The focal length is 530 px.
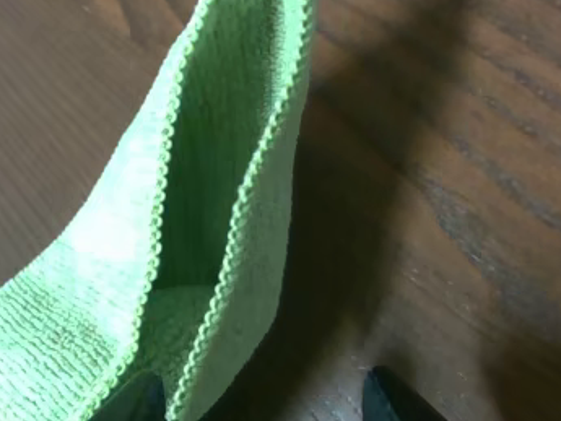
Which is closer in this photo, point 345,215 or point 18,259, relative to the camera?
point 345,215

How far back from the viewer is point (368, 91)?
0.512 feet

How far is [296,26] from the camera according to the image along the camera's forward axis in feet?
0.326

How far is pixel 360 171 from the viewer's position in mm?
149

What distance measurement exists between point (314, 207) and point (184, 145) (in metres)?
0.052

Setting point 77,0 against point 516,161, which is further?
point 77,0

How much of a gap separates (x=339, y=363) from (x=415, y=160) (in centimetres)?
5.8

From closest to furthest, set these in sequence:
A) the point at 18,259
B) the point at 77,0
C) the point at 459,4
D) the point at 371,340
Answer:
the point at 371,340
the point at 459,4
the point at 18,259
the point at 77,0

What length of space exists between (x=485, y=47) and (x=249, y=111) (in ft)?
0.249

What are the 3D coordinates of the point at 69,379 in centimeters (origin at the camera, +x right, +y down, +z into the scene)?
(-4.7, 3.7, 11.4)

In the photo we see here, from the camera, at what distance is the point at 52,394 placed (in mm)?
113

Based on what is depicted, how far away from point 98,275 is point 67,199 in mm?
76

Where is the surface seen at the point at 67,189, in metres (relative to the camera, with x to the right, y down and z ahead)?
(-0.078, -0.008, 0.189)

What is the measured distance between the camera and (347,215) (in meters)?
0.146

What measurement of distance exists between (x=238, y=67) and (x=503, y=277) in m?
0.079

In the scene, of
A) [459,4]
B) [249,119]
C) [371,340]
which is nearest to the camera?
[249,119]

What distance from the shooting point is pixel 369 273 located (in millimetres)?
139

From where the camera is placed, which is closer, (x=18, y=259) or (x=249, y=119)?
(x=249, y=119)

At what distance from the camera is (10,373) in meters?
0.121

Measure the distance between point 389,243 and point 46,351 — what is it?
0.292 ft

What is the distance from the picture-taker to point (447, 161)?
0.463ft

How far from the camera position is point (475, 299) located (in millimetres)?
128

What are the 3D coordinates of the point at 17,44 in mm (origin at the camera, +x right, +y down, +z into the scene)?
(-117, -73, 228)
